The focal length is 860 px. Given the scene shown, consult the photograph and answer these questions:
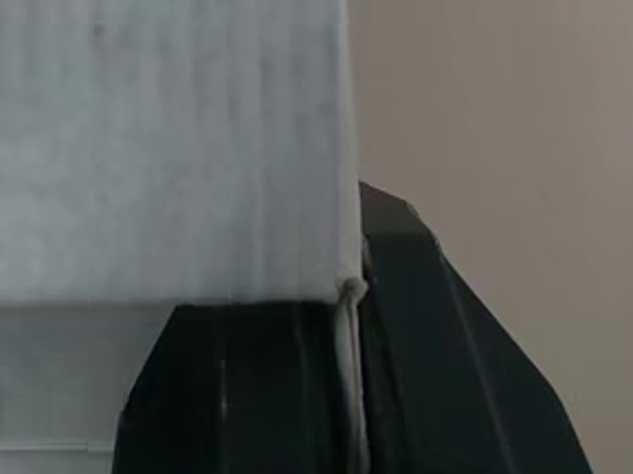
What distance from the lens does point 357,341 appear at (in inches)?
2.66

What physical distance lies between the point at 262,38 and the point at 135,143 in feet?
0.037

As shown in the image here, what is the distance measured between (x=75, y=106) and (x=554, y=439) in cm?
4.1

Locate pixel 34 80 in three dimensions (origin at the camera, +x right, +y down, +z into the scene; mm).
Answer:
(-19, -10, 55)

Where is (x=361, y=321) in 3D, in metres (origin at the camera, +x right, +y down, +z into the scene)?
(0.003, 0.006, 0.068)

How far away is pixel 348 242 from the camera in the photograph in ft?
0.207

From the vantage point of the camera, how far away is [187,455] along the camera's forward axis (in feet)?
0.194

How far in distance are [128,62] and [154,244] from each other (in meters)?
0.013

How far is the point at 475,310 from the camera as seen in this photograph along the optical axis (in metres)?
0.070

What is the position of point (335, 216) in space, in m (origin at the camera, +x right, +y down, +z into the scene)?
(0.001, -0.002, 0.062)

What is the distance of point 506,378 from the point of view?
0.218ft

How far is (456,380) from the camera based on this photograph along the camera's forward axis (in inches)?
2.55

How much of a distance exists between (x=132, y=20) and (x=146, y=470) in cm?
3.0

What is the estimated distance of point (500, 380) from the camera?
66mm

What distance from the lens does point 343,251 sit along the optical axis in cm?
6.3

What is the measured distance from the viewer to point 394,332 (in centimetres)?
6.5
